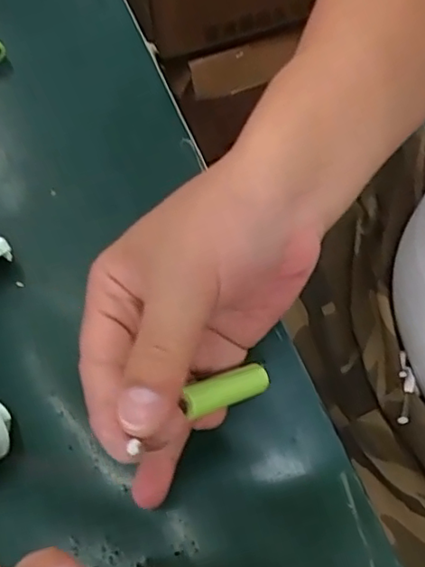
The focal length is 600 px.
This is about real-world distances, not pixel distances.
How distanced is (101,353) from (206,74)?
1.528ft

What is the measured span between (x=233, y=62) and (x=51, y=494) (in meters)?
0.49

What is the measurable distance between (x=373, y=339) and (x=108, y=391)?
278mm

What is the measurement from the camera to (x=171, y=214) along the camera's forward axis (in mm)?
261

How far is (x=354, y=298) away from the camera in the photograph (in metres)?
0.49

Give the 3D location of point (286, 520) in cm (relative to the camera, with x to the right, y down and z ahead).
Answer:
(4.3, 13.7, 33.4)

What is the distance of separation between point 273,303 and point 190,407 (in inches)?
2.43

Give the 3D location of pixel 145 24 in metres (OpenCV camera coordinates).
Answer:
(-0.061, -0.225, 0.566)

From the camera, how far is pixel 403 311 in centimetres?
44.2

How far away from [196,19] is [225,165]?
0.35m

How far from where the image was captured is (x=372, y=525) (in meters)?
0.30

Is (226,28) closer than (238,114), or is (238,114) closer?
(226,28)

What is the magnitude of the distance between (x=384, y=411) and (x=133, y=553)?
21.7 cm

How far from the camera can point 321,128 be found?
11.10 inches

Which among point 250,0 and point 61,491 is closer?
point 61,491

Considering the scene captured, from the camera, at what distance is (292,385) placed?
1.147 ft

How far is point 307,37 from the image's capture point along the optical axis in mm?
336

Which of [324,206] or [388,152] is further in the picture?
[388,152]

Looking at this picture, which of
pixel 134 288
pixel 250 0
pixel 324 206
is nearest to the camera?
pixel 134 288

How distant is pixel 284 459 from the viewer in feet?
1.14

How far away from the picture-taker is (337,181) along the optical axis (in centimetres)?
28.6

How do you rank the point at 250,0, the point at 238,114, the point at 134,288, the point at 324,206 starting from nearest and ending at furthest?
the point at 134,288 → the point at 324,206 → the point at 250,0 → the point at 238,114

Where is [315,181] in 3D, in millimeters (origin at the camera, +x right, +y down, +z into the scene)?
(44, -43, 272)
